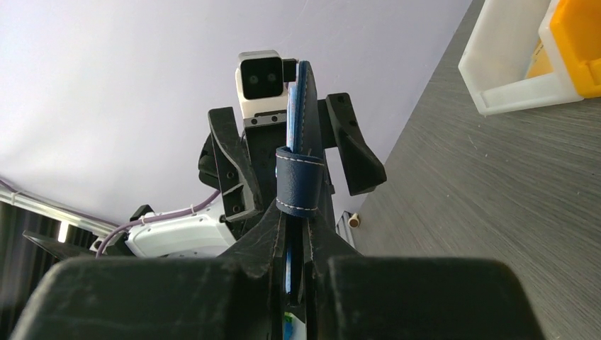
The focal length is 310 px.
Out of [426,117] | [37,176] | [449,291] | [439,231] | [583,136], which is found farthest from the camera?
[37,176]

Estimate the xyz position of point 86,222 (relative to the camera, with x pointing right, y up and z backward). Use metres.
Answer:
(-0.558, -0.133, -0.786)

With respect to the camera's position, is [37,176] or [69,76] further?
[37,176]

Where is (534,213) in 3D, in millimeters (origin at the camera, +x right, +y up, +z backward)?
(214, -39, -279)

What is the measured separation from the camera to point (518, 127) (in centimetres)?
34.1

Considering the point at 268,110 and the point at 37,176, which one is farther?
the point at 37,176

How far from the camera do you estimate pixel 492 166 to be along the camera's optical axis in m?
0.36

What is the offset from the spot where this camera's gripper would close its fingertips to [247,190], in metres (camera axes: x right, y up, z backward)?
(-0.036, 0.003, -0.071)

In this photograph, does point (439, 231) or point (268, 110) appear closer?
point (268, 110)

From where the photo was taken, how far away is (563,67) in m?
0.24

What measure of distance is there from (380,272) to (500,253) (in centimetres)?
33.1

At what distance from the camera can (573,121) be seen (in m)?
0.28

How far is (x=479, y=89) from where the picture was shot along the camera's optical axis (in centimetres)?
35.5

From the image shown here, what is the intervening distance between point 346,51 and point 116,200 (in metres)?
0.68

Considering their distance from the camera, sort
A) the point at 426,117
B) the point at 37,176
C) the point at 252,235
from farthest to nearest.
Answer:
the point at 37,176 → the point at 426,117 → the point at 252,235

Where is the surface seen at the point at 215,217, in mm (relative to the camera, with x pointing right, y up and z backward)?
(-115, -62, -408)

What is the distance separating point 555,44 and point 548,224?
0.489 ft

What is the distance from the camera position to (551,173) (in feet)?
0.92

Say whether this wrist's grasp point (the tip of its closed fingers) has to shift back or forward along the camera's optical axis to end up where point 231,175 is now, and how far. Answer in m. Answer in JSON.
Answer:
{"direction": "forward", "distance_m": 0.114}

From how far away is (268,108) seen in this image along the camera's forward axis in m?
0.30

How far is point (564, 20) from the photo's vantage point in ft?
0.76

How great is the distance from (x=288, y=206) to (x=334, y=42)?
626 mm

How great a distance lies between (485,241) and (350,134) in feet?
0.64

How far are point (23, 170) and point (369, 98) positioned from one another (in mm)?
867

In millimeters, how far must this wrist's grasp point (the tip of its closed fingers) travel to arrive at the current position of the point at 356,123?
149

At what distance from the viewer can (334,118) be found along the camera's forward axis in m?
0.28

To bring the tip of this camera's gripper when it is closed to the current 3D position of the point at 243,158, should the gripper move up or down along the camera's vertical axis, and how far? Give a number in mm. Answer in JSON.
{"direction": "up", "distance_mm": 26}
